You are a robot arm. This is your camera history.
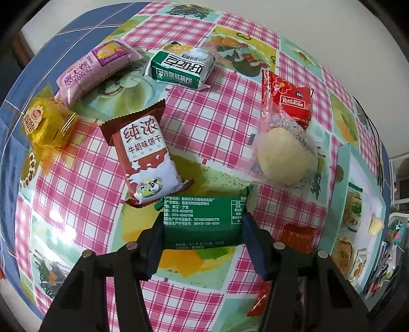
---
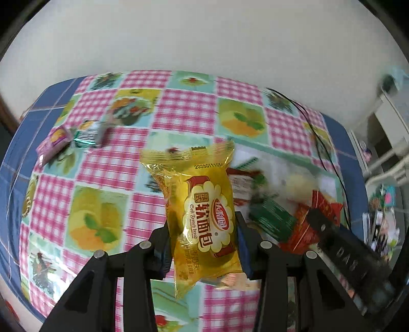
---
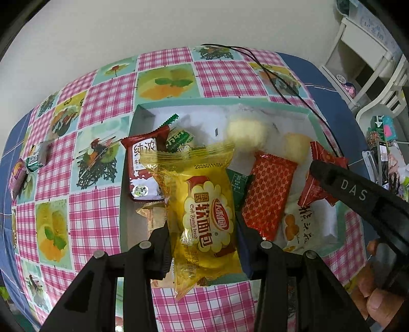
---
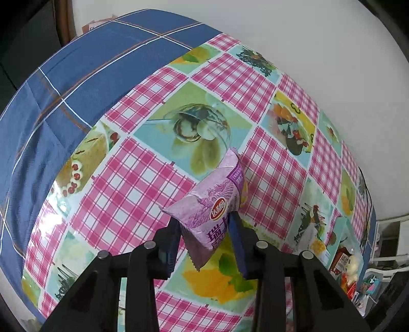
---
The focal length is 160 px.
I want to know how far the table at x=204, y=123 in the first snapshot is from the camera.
The z-distance from the camera to the table at x=204, y=123 in the first snapshot is 0.152 m.
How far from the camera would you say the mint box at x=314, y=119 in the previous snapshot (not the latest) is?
From where the picture was taken, the mint box at x=314, y=119 in the previous snapshot (not the latest) is about 0.212 m away.
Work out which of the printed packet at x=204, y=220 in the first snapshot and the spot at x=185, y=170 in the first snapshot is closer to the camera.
Weighing the printed packet at x=204, y=220 in the first snapshot against the spot at x=185, y=170 in the first snapshot for camera distance, the nearer is the printed packet at x=204, y=220 in the first snapshot.
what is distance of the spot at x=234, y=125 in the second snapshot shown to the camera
Judging by eye, the spot at x=234, y=125 in the second snapshot shown is 0.308 m from the camera.
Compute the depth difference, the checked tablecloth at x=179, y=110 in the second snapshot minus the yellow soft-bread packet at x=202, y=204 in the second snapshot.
Relative to the yellow soft-bread packet at x=202, y=204 in the second snapshot, the checked tablecloth at x=179, y=110 in the second snapshot is further back by 0.216 m.
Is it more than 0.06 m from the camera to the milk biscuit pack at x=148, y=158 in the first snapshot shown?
yes
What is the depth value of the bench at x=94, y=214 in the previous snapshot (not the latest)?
From where the picture was taken, the bench at x=94, y=214 in the previous snapshot (not the latest) is about 0.177 m away.
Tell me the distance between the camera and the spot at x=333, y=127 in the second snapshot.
From where the picture was taken, the spot at x=333, y=127 in the second snapshot is about 0.404 m away.
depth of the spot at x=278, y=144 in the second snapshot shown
The camera is separated from the spot at x=278, y=144 in the second snapshot shown by 0.308 m.
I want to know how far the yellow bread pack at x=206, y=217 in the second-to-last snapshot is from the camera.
The yellow bread pack at x=206, y=217 in the second-to-last snapshot is at a depth of 0.086 m.
